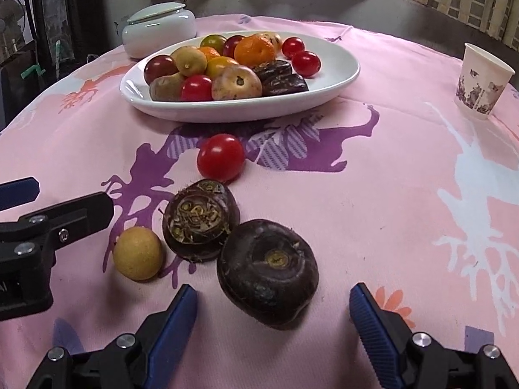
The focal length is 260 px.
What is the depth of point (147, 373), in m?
0.06
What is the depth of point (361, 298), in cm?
10.1
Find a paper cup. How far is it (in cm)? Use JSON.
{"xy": [477, 98], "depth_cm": 21.7}
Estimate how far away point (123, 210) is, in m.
0.15
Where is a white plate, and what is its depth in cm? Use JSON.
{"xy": [340, 70], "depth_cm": 24.4}
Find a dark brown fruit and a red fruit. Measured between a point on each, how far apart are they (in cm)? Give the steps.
Dark brown fruit: pixel (267, 268), depth ≈ 10.7 cm
Red fruit: pixel (221, 154), depth ≈ 15.0 cm
Gap across the image ≈ 6.5 cm
Depth gap = 15.0 - 10.7 = 4.3 cm
Straight-line distance = sqrt(gap across the image^2 + depth gap^2) = sqrt(6.5^2 + 4.3^2) = 7.8 cm
